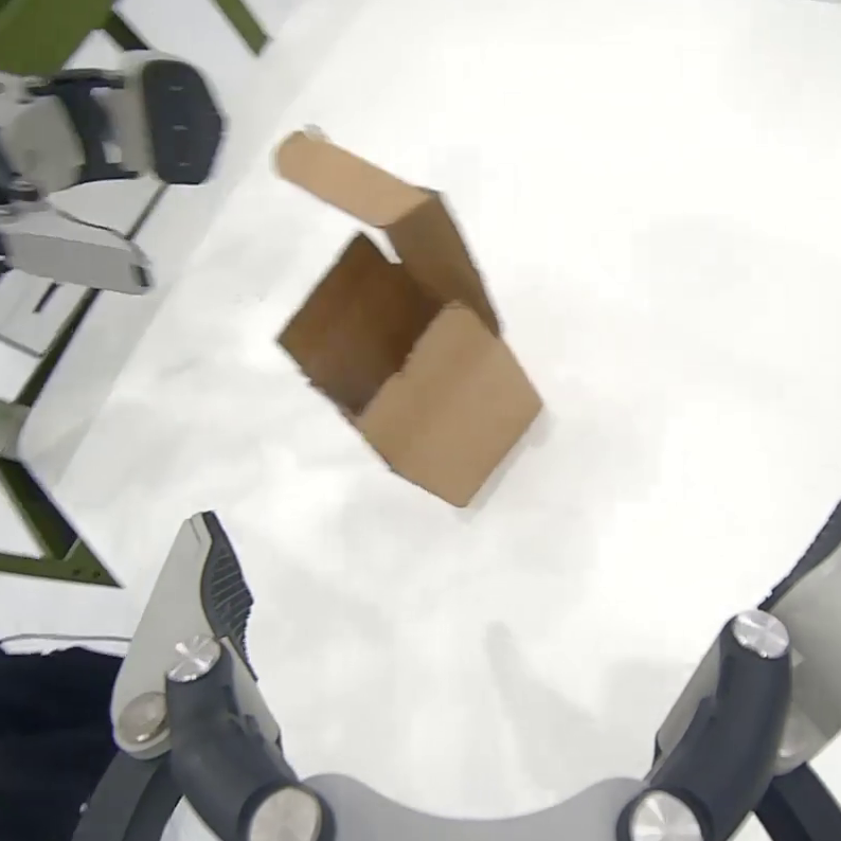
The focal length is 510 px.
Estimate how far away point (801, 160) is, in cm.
27.7
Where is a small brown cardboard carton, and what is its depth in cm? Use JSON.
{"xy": [408, 317], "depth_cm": 27.7}
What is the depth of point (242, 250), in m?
0.441
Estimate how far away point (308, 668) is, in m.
0.318
